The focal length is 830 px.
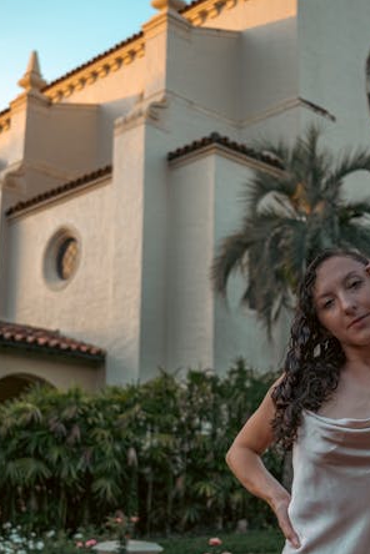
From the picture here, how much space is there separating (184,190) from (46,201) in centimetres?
437

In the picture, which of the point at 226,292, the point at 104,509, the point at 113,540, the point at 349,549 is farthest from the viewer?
the point at 226,292

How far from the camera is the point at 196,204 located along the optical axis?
57.9 ft

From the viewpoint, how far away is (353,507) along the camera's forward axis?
2.01 m

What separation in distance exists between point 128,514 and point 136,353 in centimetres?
428

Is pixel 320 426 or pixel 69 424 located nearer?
pixel 320 426

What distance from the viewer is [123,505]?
13.3 m

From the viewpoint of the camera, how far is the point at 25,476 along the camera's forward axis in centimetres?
1263

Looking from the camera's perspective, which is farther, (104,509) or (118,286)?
(118,286)

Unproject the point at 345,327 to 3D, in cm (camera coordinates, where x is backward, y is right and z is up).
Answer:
(-217, 42, -13)

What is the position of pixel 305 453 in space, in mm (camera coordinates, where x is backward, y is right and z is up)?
(-2144, 315, -462)

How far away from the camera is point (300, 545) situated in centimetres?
204

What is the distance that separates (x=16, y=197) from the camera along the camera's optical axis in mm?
22260

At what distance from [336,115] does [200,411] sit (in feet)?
31.1

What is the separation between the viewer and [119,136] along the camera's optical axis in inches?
741

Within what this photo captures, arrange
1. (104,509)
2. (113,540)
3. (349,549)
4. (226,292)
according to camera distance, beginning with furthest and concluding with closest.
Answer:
1. (226,292)
2. (104,509)
3. (113,540)
4. (349,549)

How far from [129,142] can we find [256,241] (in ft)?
18.3

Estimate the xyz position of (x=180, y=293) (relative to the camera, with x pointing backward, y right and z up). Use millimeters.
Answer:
(-17390, -89, -355)

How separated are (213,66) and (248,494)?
1127 cm

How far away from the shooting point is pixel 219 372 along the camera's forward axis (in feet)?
53.7

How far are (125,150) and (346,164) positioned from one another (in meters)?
5.86

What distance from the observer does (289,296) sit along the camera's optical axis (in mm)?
14986
